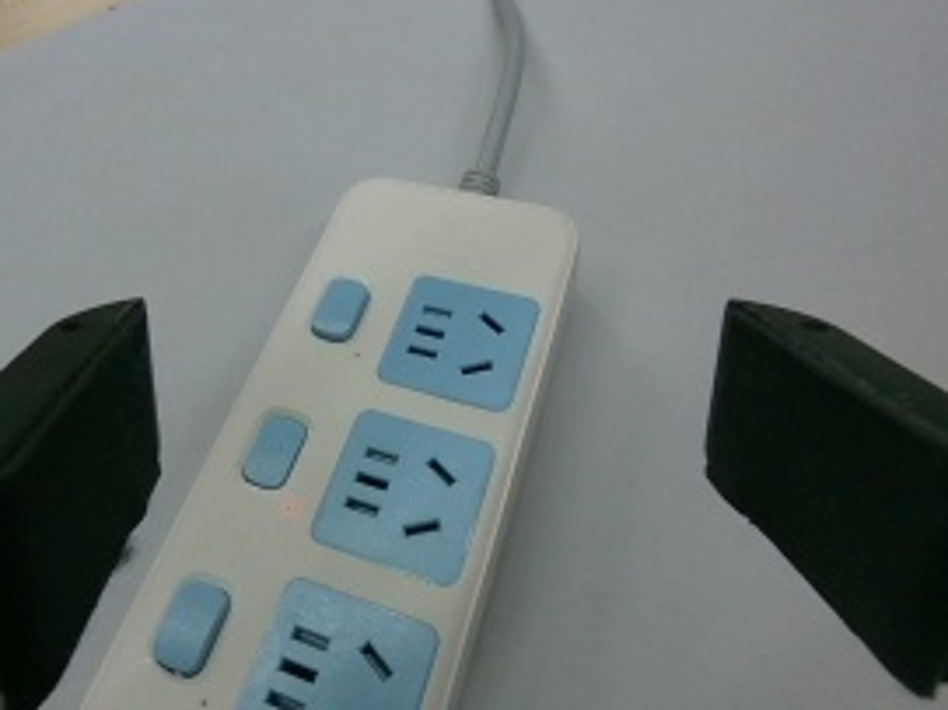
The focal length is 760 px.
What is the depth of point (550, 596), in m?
0.184
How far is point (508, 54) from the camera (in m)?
0.274
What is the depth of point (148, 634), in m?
0.164
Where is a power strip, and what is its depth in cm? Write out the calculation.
Pixel: (404, 449)
Edges: (230, 417), (498, 538)
Apparent size = √((498 − 230)² + (538 − 417)²) = 294 px
Actual size ≈ 7.1 cm
Depth = focal length × actual size / apparent size = 760 × 7.1 / 294 = 18.4 cm
